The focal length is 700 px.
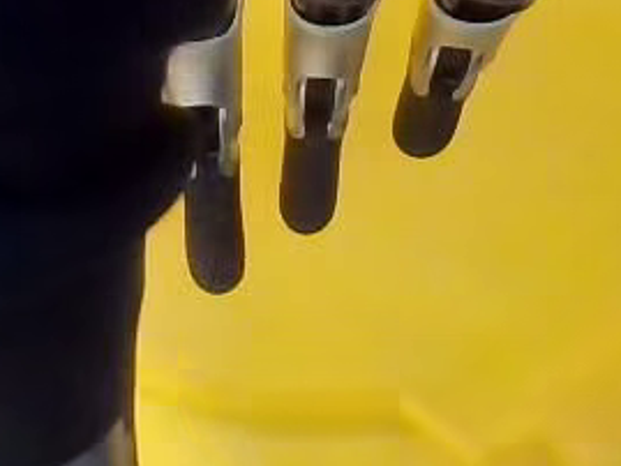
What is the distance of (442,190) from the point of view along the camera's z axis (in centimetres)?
23.2

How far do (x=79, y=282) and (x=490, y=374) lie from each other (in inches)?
9.71

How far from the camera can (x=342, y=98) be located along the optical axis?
14.7 cm

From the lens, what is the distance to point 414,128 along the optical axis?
0.163 metres

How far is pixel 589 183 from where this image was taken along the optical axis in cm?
24.4

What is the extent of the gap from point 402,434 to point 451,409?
0.022 metres

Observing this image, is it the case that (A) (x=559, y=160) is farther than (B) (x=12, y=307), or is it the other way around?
(A) (x=559, y=160)

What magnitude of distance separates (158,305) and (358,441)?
110 mm

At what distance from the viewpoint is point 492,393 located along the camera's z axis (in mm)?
288

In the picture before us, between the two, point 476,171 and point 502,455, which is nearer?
point 476,171

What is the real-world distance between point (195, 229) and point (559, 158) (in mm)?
141

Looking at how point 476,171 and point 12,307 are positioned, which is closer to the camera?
point 12,307

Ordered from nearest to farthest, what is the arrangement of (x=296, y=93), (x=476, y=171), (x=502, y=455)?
(x=296, y=93) < (x=476, y=171) < (x=502, y=455)

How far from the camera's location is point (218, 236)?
145 mm

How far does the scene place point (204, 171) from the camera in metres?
0.131

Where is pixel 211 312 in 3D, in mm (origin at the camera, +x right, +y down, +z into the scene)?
(-34, 27, 238)

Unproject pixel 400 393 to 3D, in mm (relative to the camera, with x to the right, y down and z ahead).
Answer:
(35, 64, 278)

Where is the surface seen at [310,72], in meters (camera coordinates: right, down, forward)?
(0.000, -0.031, 0.137)

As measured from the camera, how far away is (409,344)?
26.5 cm

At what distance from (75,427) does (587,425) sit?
273 millimetres

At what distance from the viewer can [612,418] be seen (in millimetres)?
289

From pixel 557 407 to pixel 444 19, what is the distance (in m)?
0.213

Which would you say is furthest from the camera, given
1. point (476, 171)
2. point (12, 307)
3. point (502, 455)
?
point (502, 455)
